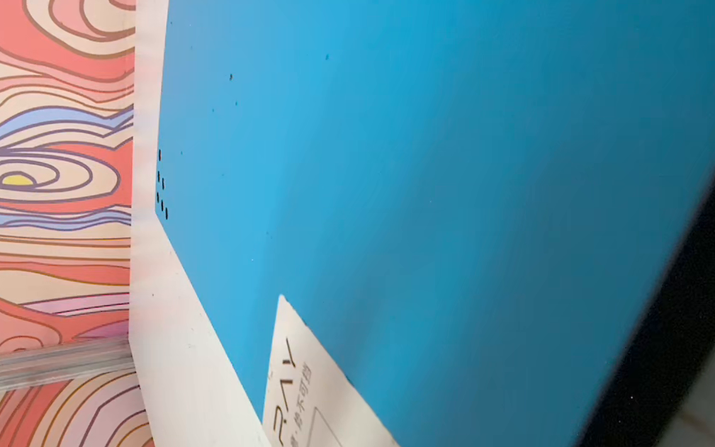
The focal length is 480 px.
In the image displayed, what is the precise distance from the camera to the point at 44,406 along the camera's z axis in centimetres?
55.4

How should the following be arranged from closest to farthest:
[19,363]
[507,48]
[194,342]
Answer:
[507,48]
[194,342]
[19,363]

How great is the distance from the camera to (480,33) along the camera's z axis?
0.327 ft

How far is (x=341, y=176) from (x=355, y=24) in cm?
3.7

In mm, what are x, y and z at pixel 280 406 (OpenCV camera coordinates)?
(-30, 65, 178)

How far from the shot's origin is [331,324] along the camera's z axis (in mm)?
147

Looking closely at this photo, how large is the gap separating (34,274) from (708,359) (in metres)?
0.659

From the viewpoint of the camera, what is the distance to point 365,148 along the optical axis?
0.128m

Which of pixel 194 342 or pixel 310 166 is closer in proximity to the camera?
pixel 310 166

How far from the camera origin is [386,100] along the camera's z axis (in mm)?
121

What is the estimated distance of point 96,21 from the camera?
445 mm

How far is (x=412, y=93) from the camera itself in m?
0.115

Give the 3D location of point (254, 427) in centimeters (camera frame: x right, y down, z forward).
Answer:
(-5.7, 10.5, 25.4)

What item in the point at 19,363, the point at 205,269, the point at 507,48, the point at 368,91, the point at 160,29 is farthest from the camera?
the point at 19,363

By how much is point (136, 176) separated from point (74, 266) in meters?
0.188

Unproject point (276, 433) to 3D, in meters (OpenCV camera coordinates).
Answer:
(-0.032, 0.076, 0.181)

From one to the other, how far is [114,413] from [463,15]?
2.141 feet

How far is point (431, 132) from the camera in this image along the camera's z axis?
0.110m

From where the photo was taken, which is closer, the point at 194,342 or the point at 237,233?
the point at 237,233

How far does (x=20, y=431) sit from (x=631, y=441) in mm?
664

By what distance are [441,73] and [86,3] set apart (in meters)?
0.470

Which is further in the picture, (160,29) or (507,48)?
(160,29)

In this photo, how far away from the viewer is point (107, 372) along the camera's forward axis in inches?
24.71
